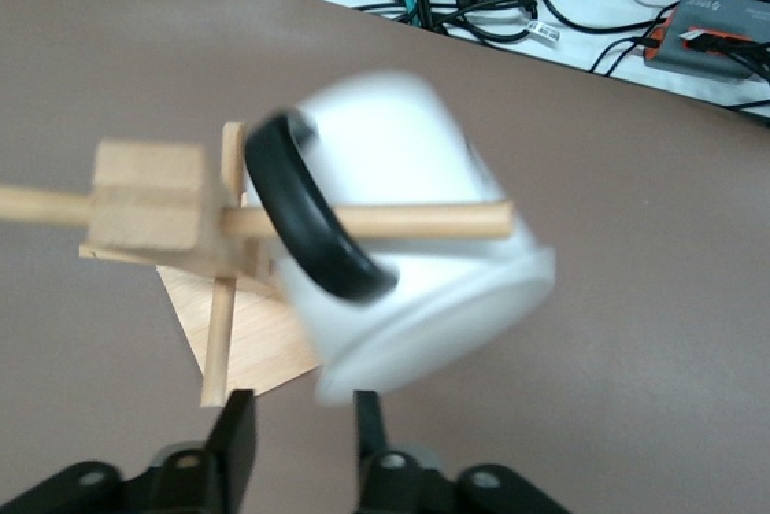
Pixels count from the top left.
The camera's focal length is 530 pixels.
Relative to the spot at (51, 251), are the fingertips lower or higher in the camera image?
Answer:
lower
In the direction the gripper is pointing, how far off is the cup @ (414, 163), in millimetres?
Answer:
5mm
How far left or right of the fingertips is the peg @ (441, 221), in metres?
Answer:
right 0.037m
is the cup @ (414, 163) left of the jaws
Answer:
no
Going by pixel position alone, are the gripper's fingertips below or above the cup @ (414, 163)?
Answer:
below
